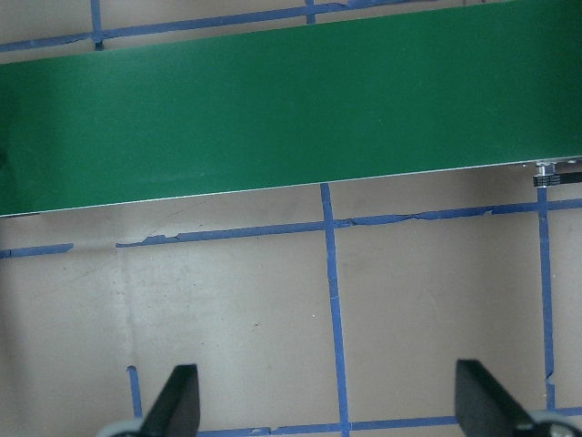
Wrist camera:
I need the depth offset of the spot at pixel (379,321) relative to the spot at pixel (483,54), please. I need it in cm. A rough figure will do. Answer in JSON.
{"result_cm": 9}
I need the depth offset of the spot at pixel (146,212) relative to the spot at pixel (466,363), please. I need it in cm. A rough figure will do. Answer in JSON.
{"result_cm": 35}
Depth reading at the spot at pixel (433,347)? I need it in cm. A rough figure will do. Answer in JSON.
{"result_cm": 49}
